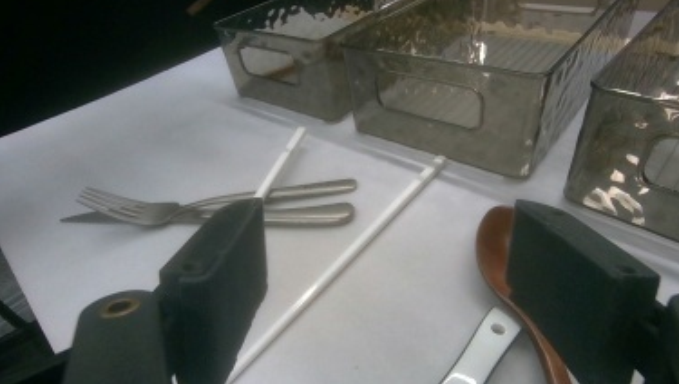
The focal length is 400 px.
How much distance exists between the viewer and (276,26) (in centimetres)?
45.5

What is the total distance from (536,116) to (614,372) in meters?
0.192

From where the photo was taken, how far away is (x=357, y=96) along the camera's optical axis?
31.7 cm

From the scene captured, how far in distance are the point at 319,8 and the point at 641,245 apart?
430 millimetres

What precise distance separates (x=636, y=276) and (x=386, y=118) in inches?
10.03

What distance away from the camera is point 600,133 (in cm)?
20.1

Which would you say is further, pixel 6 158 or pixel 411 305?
pixel 6 158

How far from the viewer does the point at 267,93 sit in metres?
0.402

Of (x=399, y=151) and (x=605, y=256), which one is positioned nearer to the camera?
(x=605, y=256)

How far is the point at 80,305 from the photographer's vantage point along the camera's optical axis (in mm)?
240

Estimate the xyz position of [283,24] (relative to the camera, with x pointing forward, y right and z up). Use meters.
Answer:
(0.461, -0.065, 0.195)

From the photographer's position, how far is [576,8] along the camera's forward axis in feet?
1.318

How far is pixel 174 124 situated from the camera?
1.352 feet

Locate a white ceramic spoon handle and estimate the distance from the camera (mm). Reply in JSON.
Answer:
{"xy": [469, 368], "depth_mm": 160}

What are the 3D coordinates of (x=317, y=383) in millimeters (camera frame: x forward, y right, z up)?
(180, -10, -88)

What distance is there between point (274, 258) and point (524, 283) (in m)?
0.175

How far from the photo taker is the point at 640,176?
0.646 feet

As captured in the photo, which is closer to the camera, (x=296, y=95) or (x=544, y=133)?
(x=544, y=133)
